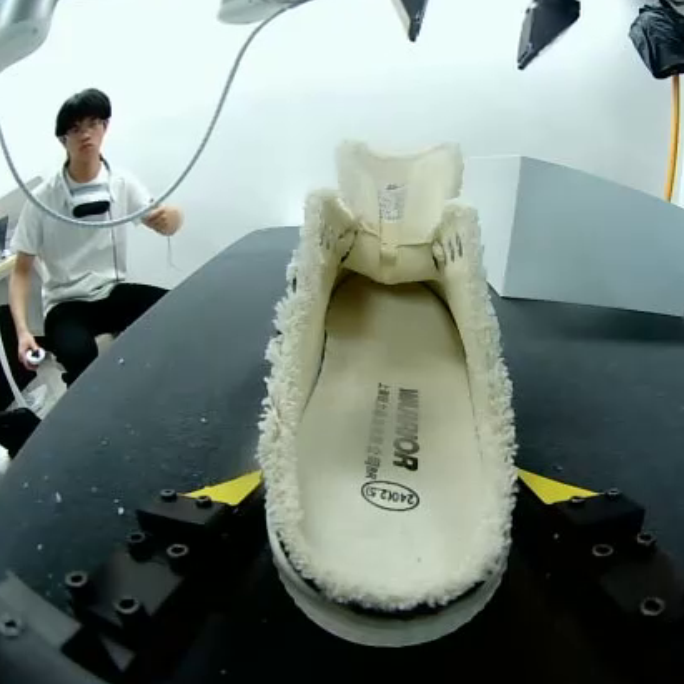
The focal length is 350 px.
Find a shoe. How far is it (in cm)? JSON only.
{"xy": [385, 443], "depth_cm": 11.5}
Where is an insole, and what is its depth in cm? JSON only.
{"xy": [396, 501], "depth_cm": 9.2}
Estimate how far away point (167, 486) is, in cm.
11.7
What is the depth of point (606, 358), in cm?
23.8
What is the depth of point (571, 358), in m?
0.23
